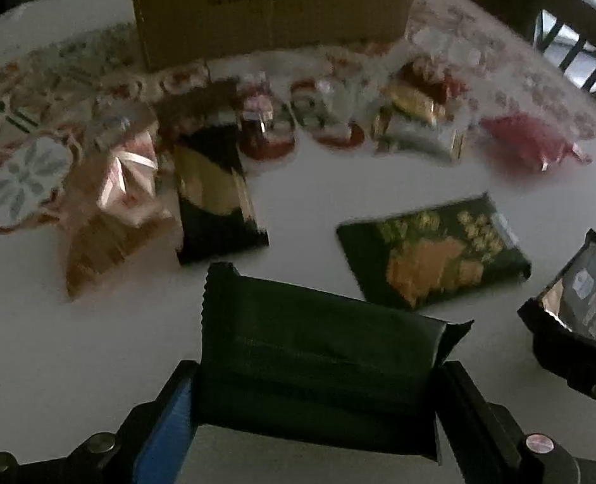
How far from the camera would you say the spot at (341,141) is?
[A] 1018 mm
[B] 226 mm
[C] 479 mm
=> B
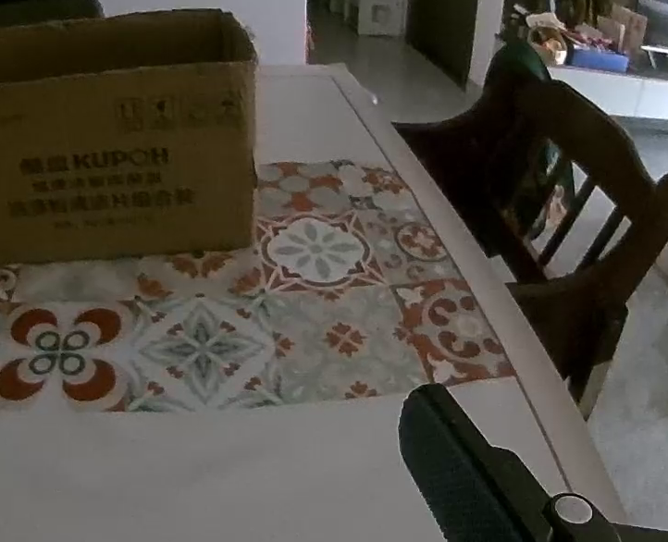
How far from the camera would you say the spot at (604,141) is?
[A] 287 mm
[B] 550 mm
=> B
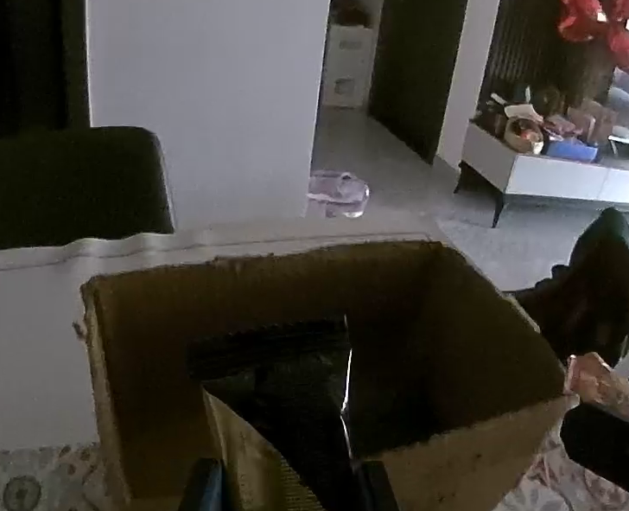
How far from the camera would you say the spot at (11,230) is?
[A] 1219 mm
[B] 566 mm
[C] 263 mm
=> B
